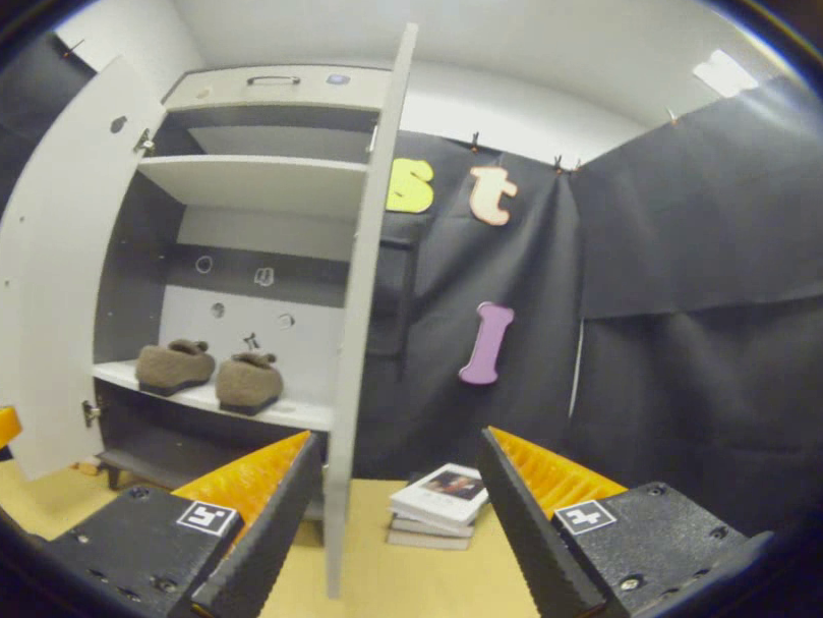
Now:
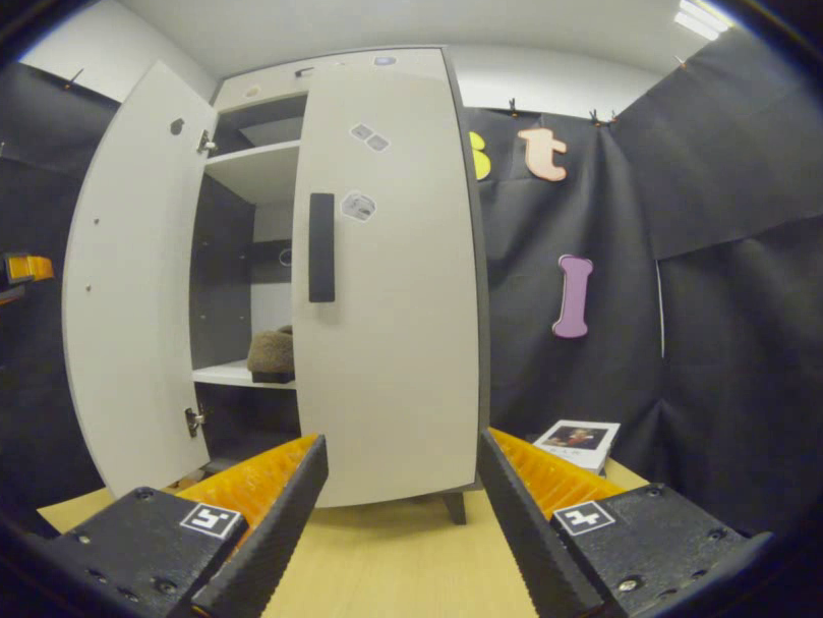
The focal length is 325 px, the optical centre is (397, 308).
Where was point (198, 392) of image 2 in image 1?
[97, 386]
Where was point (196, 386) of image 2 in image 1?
[95, 380]
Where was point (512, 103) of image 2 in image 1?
[475, 137]
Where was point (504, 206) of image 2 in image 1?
[436, 243]
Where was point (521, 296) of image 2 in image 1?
[435, 337]
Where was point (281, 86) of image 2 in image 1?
[231, 92]
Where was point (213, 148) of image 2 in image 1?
[150, 147]
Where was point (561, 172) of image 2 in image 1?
[503, 216]
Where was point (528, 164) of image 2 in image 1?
[472, 203]
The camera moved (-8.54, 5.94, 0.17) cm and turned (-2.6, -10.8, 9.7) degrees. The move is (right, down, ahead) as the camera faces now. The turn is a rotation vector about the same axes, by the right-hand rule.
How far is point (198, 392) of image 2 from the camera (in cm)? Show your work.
Same point in image 1: (97, 386)
Lens distortion: too large to triangulate
Depth by eye ≈ 50.2 cm
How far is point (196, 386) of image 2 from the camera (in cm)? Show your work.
Same point in image 1: (95, 380)
Lens distortion: too large to triangulate
Depth by eye ≈ 49.8 cm
